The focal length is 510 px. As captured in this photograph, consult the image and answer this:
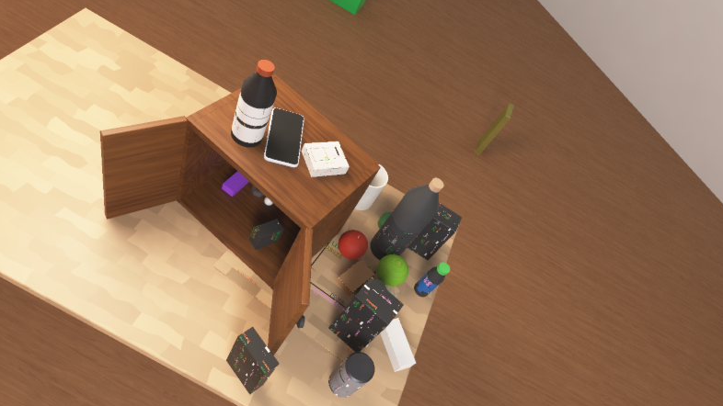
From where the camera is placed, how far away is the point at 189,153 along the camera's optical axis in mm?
1123

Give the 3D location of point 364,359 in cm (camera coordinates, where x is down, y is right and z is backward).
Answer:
(33.0, 0.7, -107.3)

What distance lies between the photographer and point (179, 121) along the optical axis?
102.7 cm

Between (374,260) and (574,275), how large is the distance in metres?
1.639

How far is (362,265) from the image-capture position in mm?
1322

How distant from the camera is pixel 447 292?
2260 millimetres

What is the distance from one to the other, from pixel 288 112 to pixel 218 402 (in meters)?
1.058

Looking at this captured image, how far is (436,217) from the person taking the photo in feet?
4.328

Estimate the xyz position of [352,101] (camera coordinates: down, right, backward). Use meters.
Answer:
(-0.538, -0.046, -2.736)

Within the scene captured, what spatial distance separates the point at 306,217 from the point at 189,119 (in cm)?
30.9

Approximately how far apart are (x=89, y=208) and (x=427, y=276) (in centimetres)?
81.8

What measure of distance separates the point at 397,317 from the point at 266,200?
0.449m

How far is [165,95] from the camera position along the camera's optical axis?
1431 millimetres

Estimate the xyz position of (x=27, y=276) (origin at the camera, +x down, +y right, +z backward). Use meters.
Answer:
(0.149, -0.679, -1.045)

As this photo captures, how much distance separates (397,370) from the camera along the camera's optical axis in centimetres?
121.2

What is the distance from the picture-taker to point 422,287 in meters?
1.332

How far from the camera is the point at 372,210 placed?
1.468 m

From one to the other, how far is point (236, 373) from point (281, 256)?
30.0 centimetres
